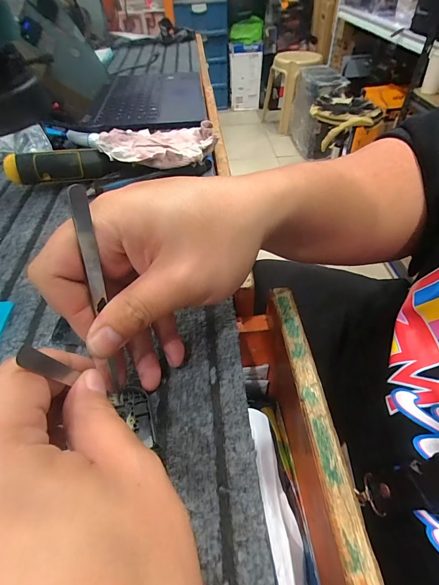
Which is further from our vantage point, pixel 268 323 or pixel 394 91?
pixel 394 91

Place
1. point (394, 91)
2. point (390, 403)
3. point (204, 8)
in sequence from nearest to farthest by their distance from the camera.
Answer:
point (390, 403), point (394, 91), point (204, 8)

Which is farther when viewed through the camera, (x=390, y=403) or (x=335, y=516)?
(x=390, y=403)

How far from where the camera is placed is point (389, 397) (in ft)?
0.856

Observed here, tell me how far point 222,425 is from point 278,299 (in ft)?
0.386

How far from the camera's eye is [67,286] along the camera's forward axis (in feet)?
0.508

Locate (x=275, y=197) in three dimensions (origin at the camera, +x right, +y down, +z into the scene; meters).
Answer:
(0.033, -0.056, 0.185)

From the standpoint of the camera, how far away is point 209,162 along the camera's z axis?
412 mm

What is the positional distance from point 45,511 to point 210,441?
0.126m

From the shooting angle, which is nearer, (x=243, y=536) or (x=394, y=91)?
(x=243, y=536)

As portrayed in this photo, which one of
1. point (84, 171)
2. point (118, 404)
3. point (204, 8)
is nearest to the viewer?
point (118, 404)

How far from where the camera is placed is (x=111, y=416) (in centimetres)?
13.4

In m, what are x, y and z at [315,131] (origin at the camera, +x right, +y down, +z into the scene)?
(0.621, -1.041, 2.028)

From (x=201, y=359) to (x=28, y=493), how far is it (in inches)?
6.11

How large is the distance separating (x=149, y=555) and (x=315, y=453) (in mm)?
136

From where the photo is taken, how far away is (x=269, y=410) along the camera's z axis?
282 millimetres

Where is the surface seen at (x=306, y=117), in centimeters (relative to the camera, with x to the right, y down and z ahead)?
(63.7, -128.4, 230.9)

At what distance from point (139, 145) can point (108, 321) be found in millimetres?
317

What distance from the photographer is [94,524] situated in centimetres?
7.9

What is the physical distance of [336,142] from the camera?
1704mm

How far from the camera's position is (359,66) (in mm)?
2142

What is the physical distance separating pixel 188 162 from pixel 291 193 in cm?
23.1

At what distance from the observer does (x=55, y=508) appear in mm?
79
